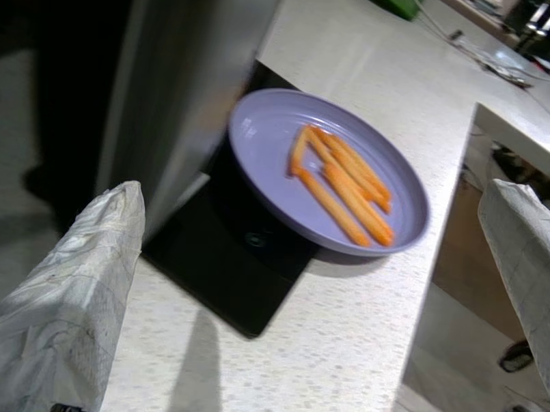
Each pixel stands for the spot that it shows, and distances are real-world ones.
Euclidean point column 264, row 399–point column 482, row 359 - 1516 mm
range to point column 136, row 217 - 107 mm
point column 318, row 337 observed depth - 295 mm
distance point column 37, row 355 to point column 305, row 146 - 370 mm
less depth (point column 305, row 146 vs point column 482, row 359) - point column 305, row 146
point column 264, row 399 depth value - 250 mm
